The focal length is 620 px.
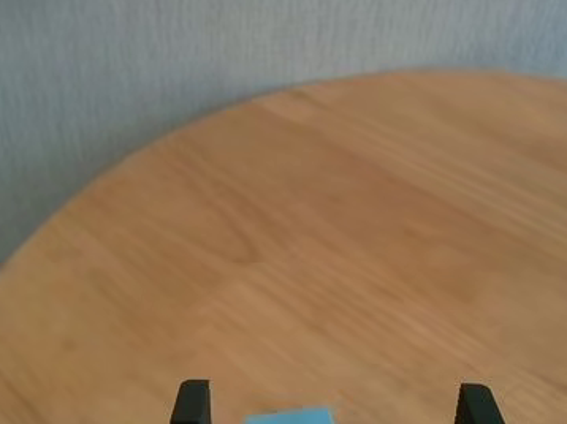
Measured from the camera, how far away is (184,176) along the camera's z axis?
35.5 cm

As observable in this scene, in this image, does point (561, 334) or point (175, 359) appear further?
point (561, 334)

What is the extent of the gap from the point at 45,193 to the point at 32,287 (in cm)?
15.2

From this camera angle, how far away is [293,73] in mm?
437

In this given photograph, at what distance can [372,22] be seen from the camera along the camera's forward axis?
0.43 m

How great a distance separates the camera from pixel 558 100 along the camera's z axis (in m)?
0.44

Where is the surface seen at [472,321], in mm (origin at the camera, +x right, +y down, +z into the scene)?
(88, 51, 283)

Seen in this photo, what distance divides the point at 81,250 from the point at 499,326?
0.20m

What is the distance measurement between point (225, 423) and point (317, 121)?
22.5 centimetres

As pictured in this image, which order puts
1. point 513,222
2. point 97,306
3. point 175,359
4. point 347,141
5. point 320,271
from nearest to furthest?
1. point 175,359
2. point 97,306
3. point 320,271
4. point 513,222
5. point 347,141

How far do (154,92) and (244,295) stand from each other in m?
0.18

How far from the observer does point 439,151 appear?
38.9 cm

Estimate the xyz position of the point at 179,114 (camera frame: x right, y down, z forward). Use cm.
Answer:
(-7.0, -6.5, 42.4)

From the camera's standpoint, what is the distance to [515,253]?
1.051 ft

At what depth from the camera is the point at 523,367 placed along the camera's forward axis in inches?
10.42

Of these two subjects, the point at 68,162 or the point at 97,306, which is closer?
the point at 97,306

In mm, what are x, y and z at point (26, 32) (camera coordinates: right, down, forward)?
(-144, -101, 355)

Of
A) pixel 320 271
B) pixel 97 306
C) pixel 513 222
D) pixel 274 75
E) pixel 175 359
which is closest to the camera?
pixel 175 359

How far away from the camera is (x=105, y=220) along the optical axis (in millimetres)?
323

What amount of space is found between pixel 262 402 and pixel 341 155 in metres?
0.18

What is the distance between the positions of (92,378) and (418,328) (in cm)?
14.3

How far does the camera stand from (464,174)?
1.217 feet

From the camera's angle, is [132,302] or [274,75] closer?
[132,302]
